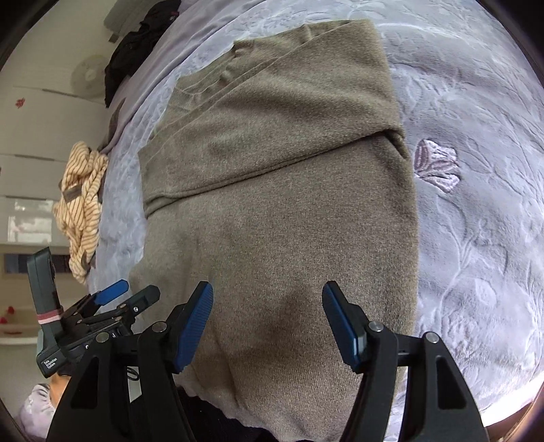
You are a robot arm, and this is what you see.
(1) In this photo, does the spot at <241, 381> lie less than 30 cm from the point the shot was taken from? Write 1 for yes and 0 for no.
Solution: 1
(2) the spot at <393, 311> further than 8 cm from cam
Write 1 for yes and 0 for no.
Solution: 1
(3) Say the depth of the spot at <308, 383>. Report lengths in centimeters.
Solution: I'd say 13.1 cm.
